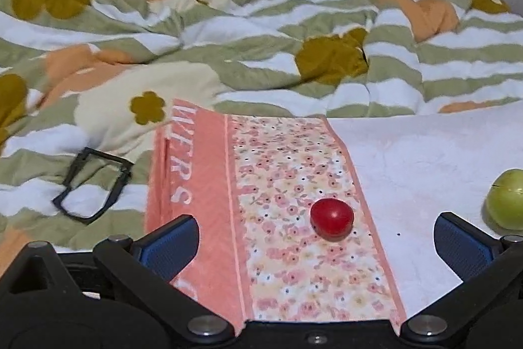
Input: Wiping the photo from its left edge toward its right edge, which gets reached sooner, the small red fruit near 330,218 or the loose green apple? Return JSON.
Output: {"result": "the small red fruit"}
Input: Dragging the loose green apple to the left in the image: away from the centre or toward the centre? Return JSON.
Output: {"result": "toward the centre"}
